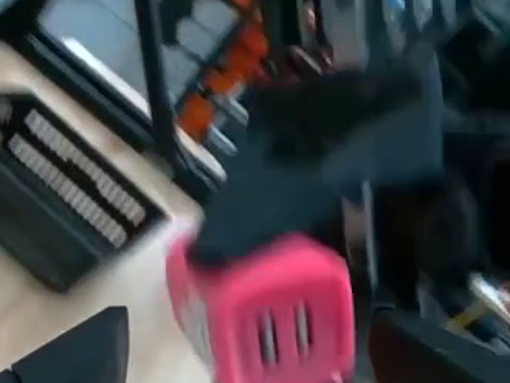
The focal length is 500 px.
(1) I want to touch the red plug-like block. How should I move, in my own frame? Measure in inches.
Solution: right by 0.1, then up by 0.3, then back by 0.3
